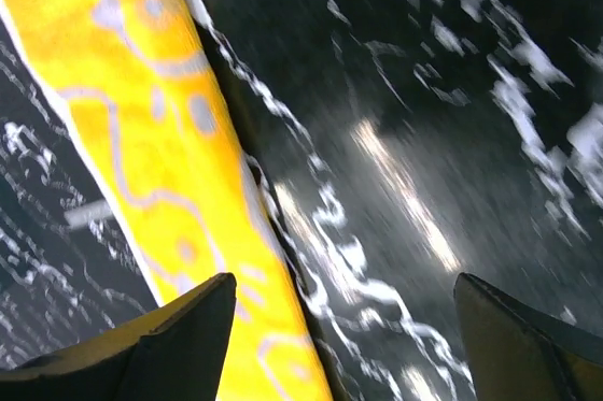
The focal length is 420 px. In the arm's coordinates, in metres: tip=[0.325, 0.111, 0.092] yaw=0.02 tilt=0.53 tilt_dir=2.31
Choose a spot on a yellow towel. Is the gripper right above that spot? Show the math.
Yellow towel: at (106, 39)
Spot straight below the gripper: (403, 195)
Gap right in the picture ~ -0.160 m
Gap up in the picture ~ 0.074 m
Picture right, in the arm's axes = (cos(yaw), sin(yaw)) = (cos(0.02), sin(0.02)) = (1.000, 0.020)
Picture up, in the arm's axes = (-sin(yaw), cos(yaw)) = (-0.020, 1.000)
Move = gap right * picture right + gap up * picture up = -0.160 * (1.000, 0.020) + 0.074 * (-0.020, 1.000) = (-0.161, 0.071) m
Target = tip + move = (0.325, 0.111) + (-0.161, 0.071) = (0.164, 0.182) m
Distance to move = sqrt((-0.161)**2 + 0.071**2) = 0.176 m
Lined up (within 0.02 m)? 0.176 >= 0.02, so no
